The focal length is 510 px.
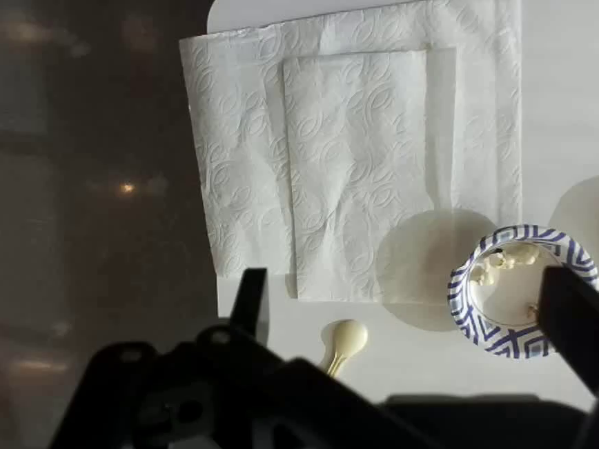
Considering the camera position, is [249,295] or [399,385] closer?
[249,295]

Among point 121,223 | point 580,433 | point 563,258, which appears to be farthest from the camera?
point 121,223

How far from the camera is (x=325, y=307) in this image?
0.611 m

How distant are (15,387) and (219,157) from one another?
1637mm

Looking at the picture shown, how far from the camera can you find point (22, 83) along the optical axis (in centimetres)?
151.0

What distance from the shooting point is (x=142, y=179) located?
149.9cm

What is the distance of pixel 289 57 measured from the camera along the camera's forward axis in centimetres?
54.3

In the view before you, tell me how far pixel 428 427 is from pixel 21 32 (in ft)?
5.618

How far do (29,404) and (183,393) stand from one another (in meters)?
2.015

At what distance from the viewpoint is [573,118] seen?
49.7cm

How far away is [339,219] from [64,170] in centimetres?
124.0

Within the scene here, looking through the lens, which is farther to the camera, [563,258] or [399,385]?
[399,385]

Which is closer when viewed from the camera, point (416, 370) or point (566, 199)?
point (566, 199)

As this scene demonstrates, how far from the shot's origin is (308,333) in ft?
2.055

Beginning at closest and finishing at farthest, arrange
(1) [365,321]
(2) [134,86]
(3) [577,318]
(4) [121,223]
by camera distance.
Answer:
(3) [577,318]
(1) [365,321]
(2) [134,86]
(4) [121,223]

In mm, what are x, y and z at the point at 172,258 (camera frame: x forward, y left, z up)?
(1538, 382, -105)

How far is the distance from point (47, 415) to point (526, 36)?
1911 millimetres

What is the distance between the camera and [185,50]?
0.566 m

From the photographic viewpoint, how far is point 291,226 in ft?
1.938

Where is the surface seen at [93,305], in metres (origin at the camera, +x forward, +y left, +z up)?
(1.638, 0.660, -0.260)

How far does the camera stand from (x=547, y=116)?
1.646 ft

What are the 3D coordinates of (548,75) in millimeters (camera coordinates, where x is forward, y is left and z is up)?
(492, -244, 146)

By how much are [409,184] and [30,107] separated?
4.502 feet
